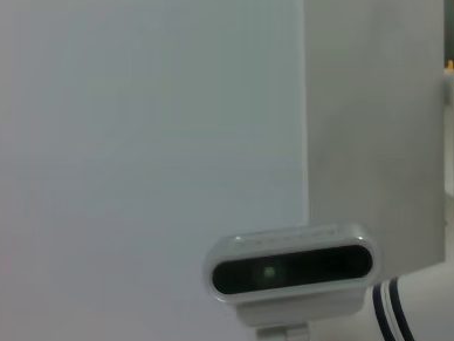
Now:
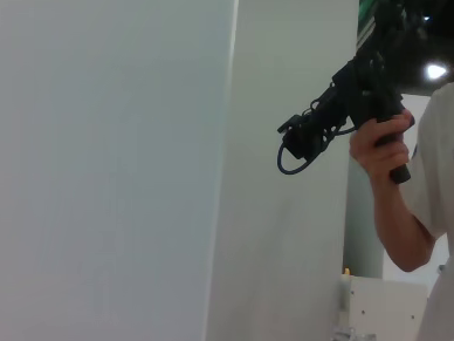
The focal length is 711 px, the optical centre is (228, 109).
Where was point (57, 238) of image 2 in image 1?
[148, 88]
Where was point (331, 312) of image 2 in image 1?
[435, 108]
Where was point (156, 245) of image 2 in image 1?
[242, 82]
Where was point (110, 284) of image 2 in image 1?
[204, 124]
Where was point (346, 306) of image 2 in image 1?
[451, 101]
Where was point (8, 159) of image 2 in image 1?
[87, 19]
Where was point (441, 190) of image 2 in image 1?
out of view
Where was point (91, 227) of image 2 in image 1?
[178, 74]
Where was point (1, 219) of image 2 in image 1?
[92, 77]
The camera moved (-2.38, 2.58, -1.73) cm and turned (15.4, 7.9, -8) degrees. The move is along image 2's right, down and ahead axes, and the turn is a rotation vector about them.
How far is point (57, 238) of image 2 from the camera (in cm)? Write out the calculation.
In image 1: (148, 88)
Lens distortion: small
Corrected for the turn = (148, 88) rotated by (-15.4, -7.9, 8) degrees = (33, 265)
Shift in y = 265 - 238 = 27 px
Pixels from centre = 265 - 109 = 156 px
Depth = (focal length · move down - pixels from centre · move ahead) / shift = (711 · 2.58 - 156 · (-1.73)) / 27 = (1834.38 - (-269.88)) / 27 = 2104.26 / 27 = 77.9 cm
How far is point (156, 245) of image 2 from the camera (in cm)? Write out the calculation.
In image 1: (242, 82)
Lens distortion: small
Corrected for the turn = (242, 82) rotated by (-15.4, -7.9, 8) degrees = (132, 272)
Shift in y = 272 - 245 = 27 px
Pixels from centre = 272 - 109 = 163 px
Depth = (focal length · move down - pixels from centre · move ahead) / shift = (711 · 2.58 - 163 · (-1.73)) / 27 = (1834.38 - (-281.99)) / 27 = 2116.37 / 27 = 78.4 cm
